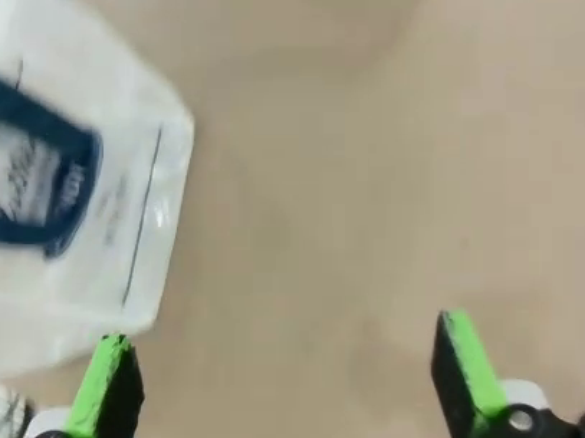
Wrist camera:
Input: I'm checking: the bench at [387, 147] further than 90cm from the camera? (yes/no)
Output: No
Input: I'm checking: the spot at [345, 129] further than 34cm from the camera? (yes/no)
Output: Yes
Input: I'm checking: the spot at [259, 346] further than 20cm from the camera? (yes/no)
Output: Yes
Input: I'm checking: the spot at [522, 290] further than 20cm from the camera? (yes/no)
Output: Yes
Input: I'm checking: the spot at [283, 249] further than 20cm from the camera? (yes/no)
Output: Yes
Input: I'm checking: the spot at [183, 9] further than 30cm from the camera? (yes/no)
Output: Yes
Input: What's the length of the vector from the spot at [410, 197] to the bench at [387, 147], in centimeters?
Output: 5.7cm
